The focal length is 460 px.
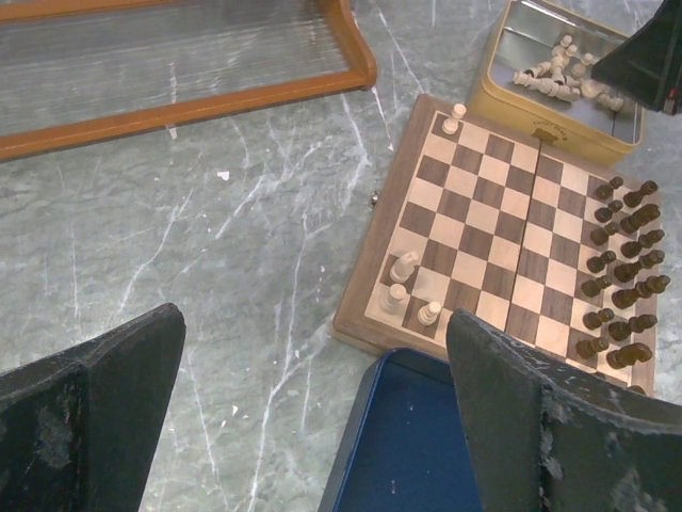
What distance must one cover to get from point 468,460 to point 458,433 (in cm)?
2.2

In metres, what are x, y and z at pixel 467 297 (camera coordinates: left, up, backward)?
(-0.113, -0.037, -0.414)

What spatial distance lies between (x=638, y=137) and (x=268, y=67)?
41.4 centimetres

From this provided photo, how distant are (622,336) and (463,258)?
0.516ft

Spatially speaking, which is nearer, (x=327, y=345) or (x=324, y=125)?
(x=327, y=345)

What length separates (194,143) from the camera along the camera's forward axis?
0.461m

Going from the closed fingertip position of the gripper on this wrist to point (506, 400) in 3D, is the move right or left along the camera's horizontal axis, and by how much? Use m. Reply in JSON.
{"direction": "right", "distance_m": 0.044}

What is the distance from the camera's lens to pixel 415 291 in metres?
0.408

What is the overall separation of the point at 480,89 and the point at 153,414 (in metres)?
0.490

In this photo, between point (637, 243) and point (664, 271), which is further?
point (664, 271)

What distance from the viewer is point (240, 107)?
476 mm

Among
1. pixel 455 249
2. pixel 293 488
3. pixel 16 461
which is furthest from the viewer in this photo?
pixel 455 249

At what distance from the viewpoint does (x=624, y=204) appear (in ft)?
1.624

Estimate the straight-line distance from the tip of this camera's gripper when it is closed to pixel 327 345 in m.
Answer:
0.258

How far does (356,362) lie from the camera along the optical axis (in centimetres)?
39.8

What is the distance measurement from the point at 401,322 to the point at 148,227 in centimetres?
24.2

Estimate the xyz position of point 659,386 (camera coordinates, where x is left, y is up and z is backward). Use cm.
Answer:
(-30.3, -12.4, -43.9)

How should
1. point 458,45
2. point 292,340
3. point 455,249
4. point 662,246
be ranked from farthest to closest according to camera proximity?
point 458,45 > point 662,246 > point 455,249 > point 292,340

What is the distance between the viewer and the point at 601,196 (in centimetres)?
48.9

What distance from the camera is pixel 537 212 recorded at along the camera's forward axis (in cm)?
46.8

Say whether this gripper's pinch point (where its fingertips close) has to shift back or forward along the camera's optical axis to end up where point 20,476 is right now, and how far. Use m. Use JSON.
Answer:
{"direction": "back", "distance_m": 0.078}

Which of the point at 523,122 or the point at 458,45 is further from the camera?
the point at 458,45

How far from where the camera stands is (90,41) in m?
0.489

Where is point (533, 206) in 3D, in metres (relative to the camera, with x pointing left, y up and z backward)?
(-0.195, 0.050, -0.470)

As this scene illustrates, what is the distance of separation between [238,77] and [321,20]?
142 millimetres

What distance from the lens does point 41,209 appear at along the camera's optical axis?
405 mm

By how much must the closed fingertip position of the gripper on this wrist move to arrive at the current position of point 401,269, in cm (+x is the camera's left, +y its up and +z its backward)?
(-6.0, 0.7, -24.2)
